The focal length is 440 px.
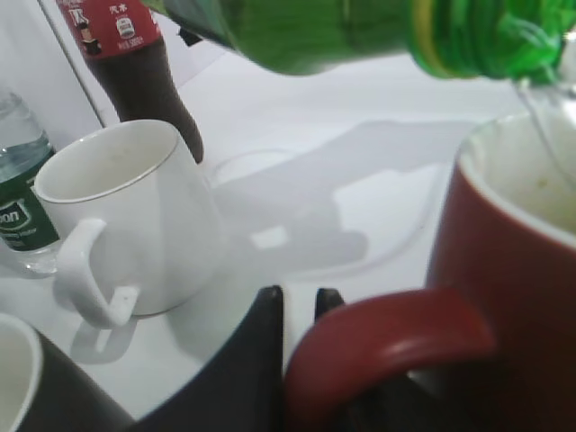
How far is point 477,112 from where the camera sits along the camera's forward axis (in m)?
0.38

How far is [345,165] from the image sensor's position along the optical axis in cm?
35.3

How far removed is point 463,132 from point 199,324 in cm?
25.1

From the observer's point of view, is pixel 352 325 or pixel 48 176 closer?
pixel 352 325

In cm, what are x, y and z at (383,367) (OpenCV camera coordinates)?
(1.4, 2.5, 6.7)

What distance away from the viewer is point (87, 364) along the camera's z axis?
0.809 feet

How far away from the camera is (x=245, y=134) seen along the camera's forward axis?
431 millimetres

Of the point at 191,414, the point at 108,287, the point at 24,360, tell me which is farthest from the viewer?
the point at 108,287

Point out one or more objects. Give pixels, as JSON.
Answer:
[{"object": "cup", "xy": [512, 269]}]

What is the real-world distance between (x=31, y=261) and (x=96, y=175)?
0.08 m

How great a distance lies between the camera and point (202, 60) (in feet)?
2.01

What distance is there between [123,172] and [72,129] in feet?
0.68

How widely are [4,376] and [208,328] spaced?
9.8 centimetres

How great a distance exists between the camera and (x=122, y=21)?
1.031ft

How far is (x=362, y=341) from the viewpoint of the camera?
0.228 feet

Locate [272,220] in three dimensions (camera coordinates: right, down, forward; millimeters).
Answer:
(-11, 14, 315)

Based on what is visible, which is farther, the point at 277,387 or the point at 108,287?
the point at 108,287

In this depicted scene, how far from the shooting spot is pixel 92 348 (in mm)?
255
